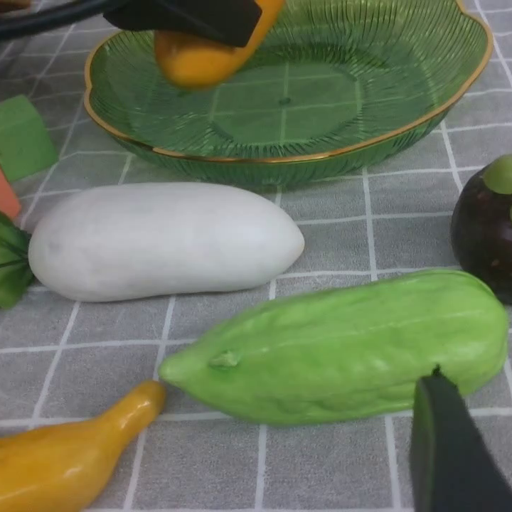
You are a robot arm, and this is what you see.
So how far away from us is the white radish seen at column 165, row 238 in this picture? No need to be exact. 28 cm
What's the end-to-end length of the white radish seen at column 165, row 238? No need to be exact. 13 cm
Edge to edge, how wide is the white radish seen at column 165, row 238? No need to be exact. 5 cm
